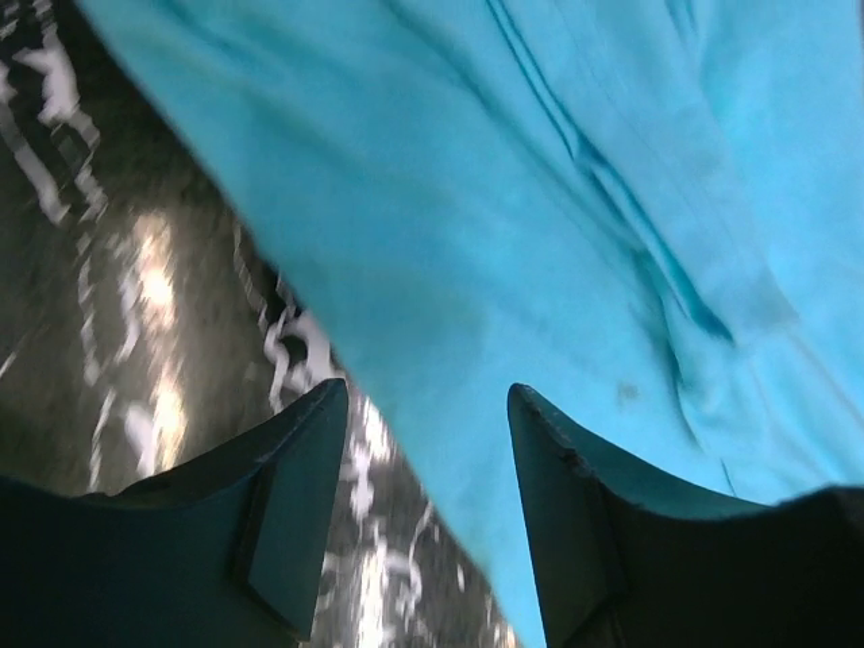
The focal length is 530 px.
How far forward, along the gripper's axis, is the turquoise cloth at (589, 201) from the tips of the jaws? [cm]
5.4 centimetres.
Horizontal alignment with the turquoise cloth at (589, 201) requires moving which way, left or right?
Right.
